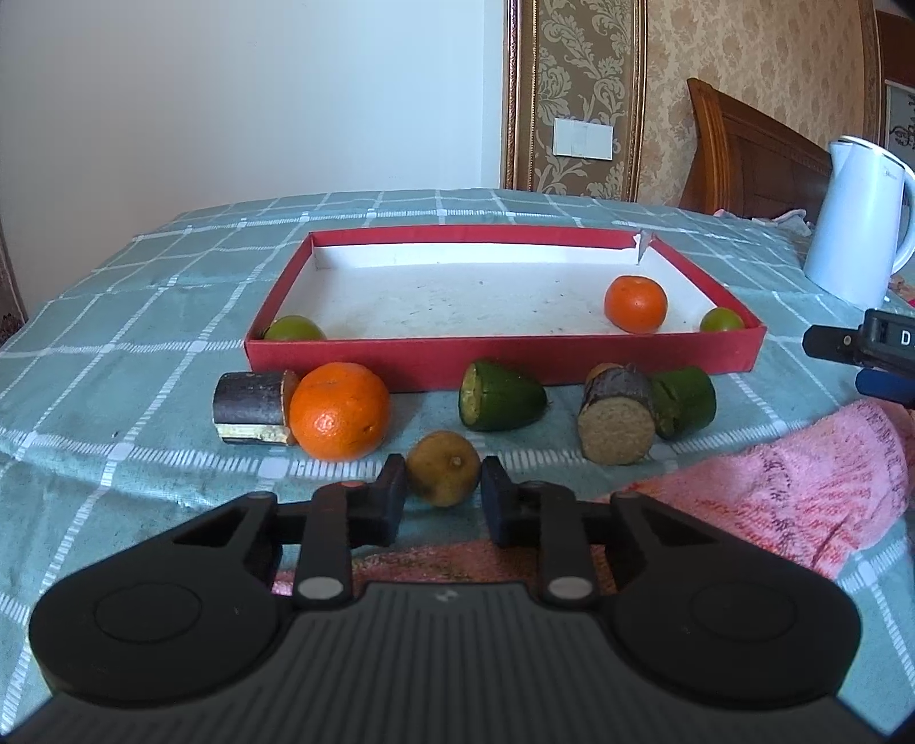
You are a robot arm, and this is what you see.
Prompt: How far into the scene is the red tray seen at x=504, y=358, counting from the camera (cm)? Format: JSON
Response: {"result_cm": 20.0}

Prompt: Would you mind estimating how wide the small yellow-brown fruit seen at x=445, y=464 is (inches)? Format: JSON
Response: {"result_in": 1.0}

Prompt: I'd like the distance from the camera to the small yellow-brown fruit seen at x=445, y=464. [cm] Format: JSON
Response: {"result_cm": 13.7}

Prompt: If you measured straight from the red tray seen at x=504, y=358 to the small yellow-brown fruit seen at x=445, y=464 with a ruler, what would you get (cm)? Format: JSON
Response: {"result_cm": 7.8}

